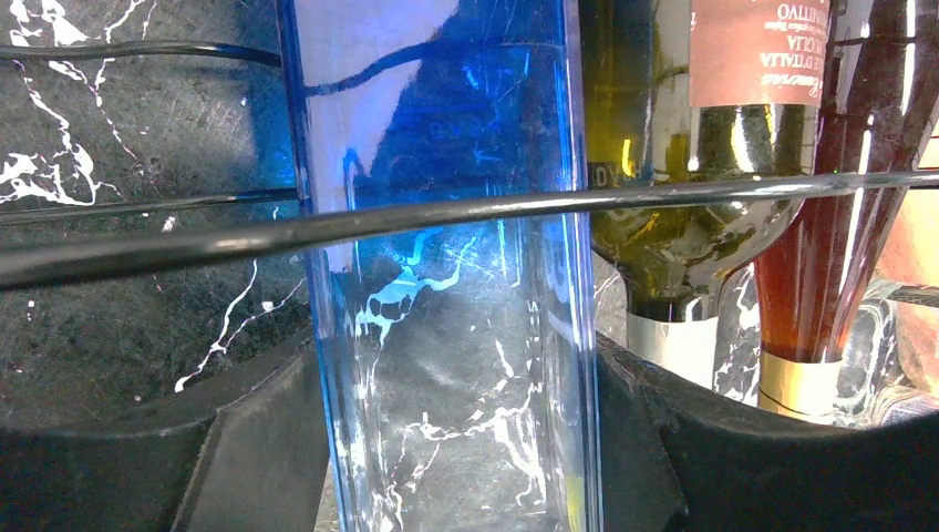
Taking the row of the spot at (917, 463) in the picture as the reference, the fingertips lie above it.
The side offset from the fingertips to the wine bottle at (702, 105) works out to 0.06 m to the right.
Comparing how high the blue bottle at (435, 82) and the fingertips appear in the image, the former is higher.
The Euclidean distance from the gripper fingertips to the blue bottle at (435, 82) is 0.08 m.
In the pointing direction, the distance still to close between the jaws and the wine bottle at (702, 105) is 0.03 m.
